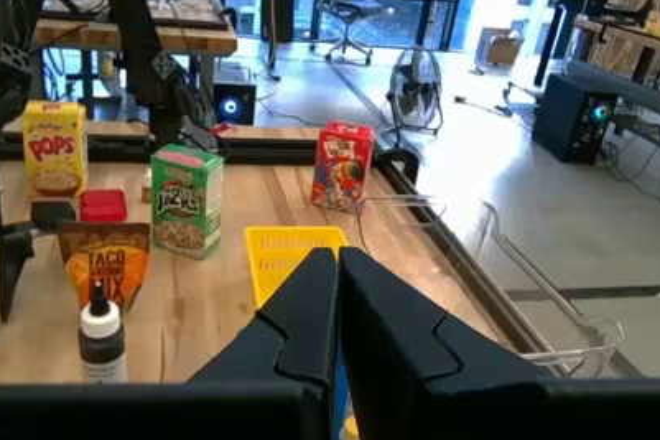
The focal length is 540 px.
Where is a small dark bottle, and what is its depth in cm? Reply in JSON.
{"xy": [104, 361], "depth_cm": 40.3}
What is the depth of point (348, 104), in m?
3.524
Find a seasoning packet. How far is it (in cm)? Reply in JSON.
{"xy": [104, 248], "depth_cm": 48.7}
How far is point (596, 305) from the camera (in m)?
2.005
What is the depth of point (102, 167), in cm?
82.9
